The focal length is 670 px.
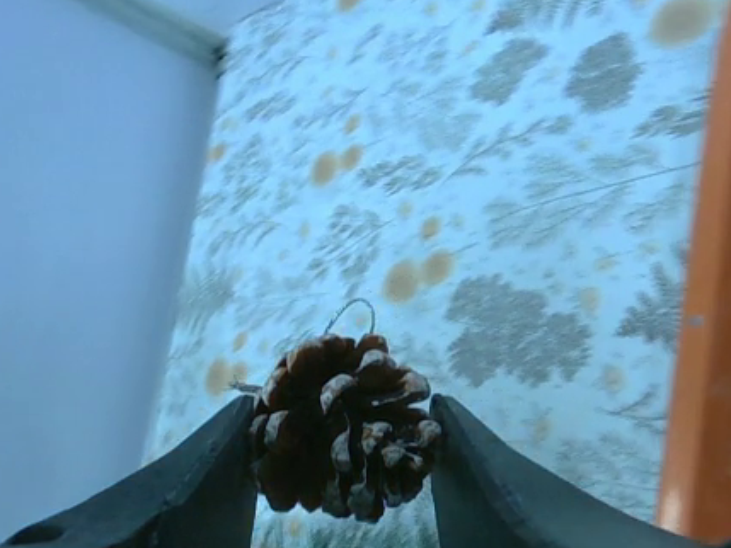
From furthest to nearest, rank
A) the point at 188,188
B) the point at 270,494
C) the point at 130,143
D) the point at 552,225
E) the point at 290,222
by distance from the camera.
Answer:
the point at 188,188 → the point at 130,143 → the point at 290,222 → the point at 552,225 → the point at 270,494

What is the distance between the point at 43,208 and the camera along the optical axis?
822 millimetres

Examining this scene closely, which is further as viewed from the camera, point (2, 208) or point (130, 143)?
point (130, 143)

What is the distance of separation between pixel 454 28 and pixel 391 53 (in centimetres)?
7.6

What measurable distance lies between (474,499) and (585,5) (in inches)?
20.73

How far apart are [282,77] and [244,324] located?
0.986 feet

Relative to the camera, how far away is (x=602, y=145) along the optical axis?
495mm

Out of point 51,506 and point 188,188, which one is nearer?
point 51,506

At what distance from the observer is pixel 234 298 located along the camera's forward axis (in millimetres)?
771

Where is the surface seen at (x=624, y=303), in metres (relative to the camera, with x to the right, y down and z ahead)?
(0.174, 0.021, 0.452)

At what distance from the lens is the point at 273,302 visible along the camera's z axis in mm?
717

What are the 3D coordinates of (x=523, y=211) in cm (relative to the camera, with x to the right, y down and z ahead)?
(12.3, -4.8, 52.8)

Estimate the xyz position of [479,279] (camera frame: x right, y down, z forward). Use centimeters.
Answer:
(9.1, 0.5, 53.9)

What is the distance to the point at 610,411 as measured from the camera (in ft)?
1.439

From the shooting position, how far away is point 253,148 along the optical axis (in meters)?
0.821

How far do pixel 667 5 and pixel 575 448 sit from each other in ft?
1.044

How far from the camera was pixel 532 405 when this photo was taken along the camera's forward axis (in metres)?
0.479

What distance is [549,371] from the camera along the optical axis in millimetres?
476

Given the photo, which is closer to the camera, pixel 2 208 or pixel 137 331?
pixel 2 208

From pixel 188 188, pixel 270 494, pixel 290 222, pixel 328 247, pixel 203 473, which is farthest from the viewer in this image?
pixel 188 188

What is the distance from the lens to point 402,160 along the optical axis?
0.636 m

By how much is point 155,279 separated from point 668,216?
2.264 feet

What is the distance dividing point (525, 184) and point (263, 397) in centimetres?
43.0
